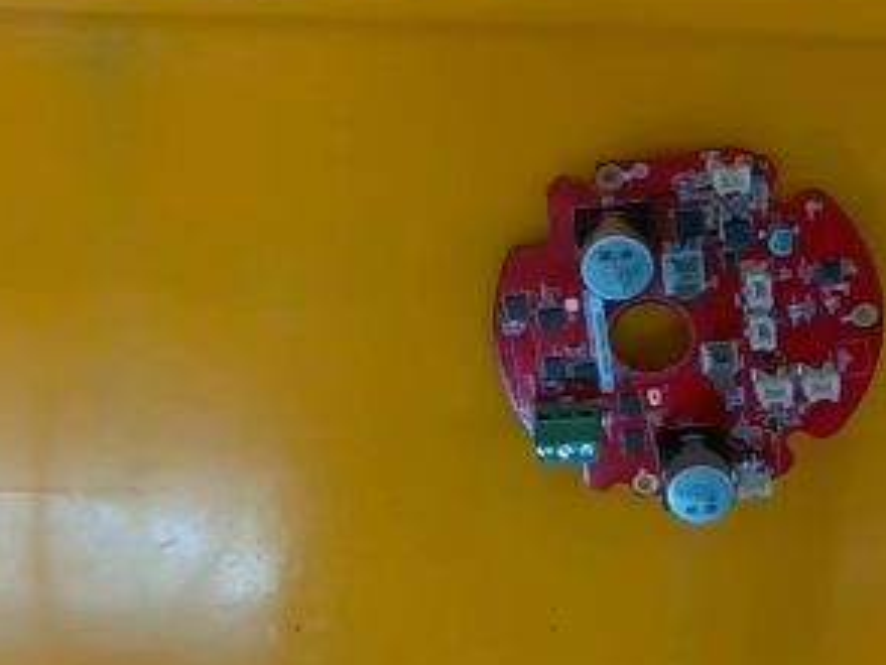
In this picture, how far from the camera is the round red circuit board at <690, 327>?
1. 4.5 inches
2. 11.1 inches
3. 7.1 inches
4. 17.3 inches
2
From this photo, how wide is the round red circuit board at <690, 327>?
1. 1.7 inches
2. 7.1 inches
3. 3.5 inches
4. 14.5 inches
3
